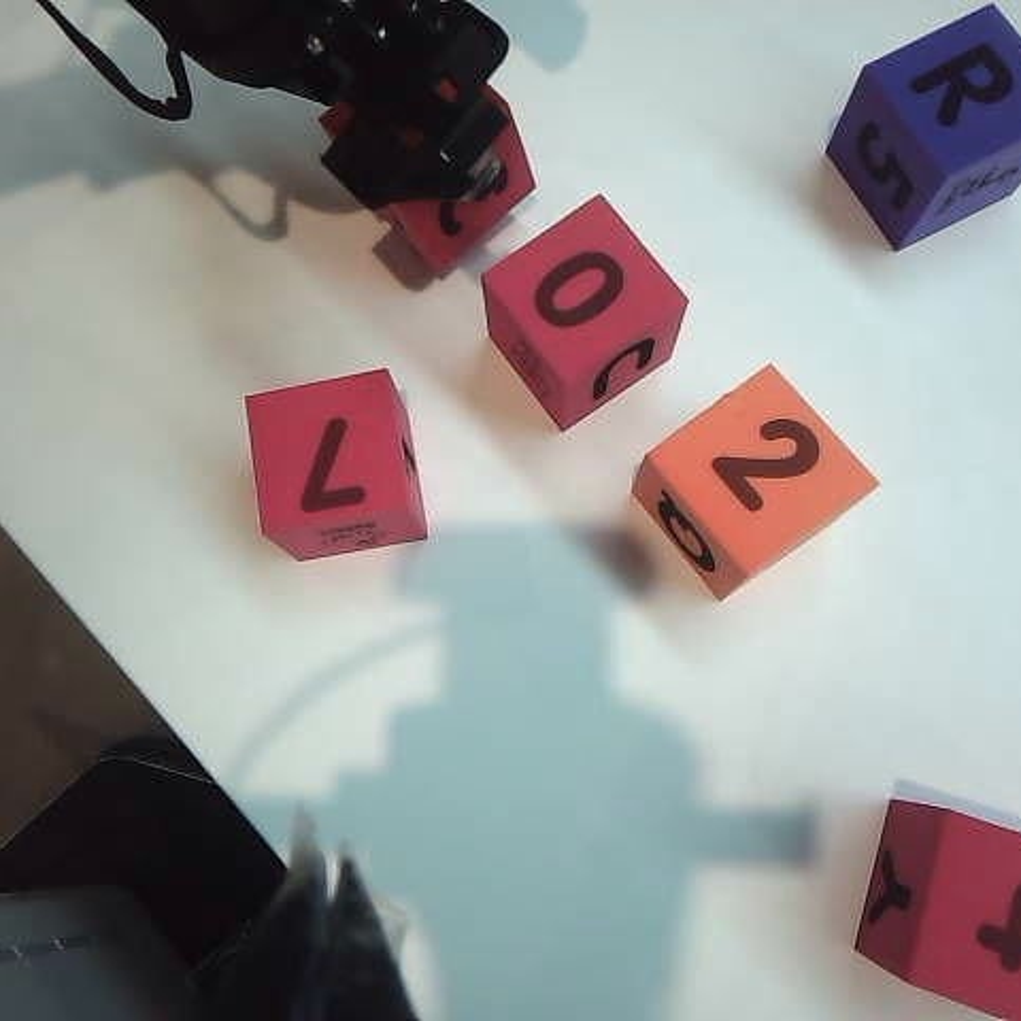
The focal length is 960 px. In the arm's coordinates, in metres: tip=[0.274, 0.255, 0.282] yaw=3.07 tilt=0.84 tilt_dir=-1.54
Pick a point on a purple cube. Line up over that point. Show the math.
Purple cube: at (947, 122)
Spot straight below the gripper: (479, 821)
Offset right in the image ≈ 0.158 m
Offset up in the image ≈ 0.228 m
Image right, in the arm's axes = (cos(yaw), sin(yaw)) = (cos(3.07), sin(3.07)) = (-0.997, 0.072)
Image up, in the arm's axes = (-sin(yaw), cos(yaw)) = (-0.072, -0.997)
Move = offset right × image right + offset up × image up = 0.158 × (-0.997, 0.072) + 0.228 × (-0.072, -0.997) = (-0.174, -0.216) m
Goal = tip + move = (0.274, 0.255) + (-0.174, -0.216) = (0.100, 0.039) m
Length of the move = √((-0.174)² + (-0.216)²) = 0.277 m
Lined up before the move (within 0.02 m)? 0.277 ≥ 0.02, so no
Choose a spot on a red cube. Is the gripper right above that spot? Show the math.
Red cube: at (975, 905)
Spot straight below the gripper: (479, 821)
Offset right in the image ≈ 0.141 m
Offset up in the image ≈ -0.017 m
Image right, in the arm's axes = (cos(yaw), sin(yaw)) = (cos(3.07), sin(3.07)) = (-0.997, 0.072)
Image up, in the arm's axes = (-sin(yaw), cos(yaw)) = (-0.072, -0.997)
Move = offset right × image right + offset up × image up = 0.141 × (-0.997, 0.072) + (-0.017) × (-0.072, -0.997) = (-0.139, 0.027) m
Goal = tip + move = (0.274, 0.255) + (-0.139, 0.027) = (0.135, 0.282) m
Length of the move = √((-0.139)² + 0.027²) = 0.142 m
Lined up (within 0.02 m)? 0.142 ≥ 0.02, so no
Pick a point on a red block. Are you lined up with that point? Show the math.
Red block: at (583, 307)
Spot straight below the gripper: (479, 821)
Offset right in the image ≈ 0.038 m
Offset up in the image ≈ 0.166 m
Image right, in the arm's axes = (cos(yaw), sin(yaw)) = (cos(3.07), sin(3.07)) = (-0.997, 0.072)
Image up, in the arm's axes = (-sin(yaw), cos(yaw)) = (-0.072, -0.997)
Move = offset right × image right + offset up × image up = 0.038 × (-0.997, 0.072) + 0.166 × (-0.072, -0.997) = (-0.050, -0.163) m
Goal = tip + move = (0.274, 0.255) + (-0.050, -0.163) = (0.224, 0.092) m
Length of the move = √((-0.050)² + (-0.163)²) = 0.170 m
Lined up (within 0.02 m)? 0.170 ≥ 0.02, so no
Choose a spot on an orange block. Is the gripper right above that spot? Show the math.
Orange block: at (754, 473)
Spot straight below the gripper: (479, 821)
Offset right in the image ≈ 0.089 m
Offset up in the image ≈ 0.108 m
Image right, in the arm's axes = (cos(yaw), sin(yaw)) = (cos(3.07), sin(3.07)) = (-0.997, 0.072)
Image up, in the arm's axes = (-sin(yaw), cos(yaw)) = (-0.072, -0.997)
Move = offset right × image right + offset up × image up = 0.089 × (-0.997, 0.072) + 0.108 × (-0.072, -0.997) = (-0.097, -0.101) m
Goal = tip + move = (0.274, 0.255) + (-0.097, -0.101) = (0.177, 0.154) m
Length of the move = √((-0.097)² + (-0.101)²) = 0.140 m
Lined up (within 0.02 m)? 0.140 ≥ 0.02, so no
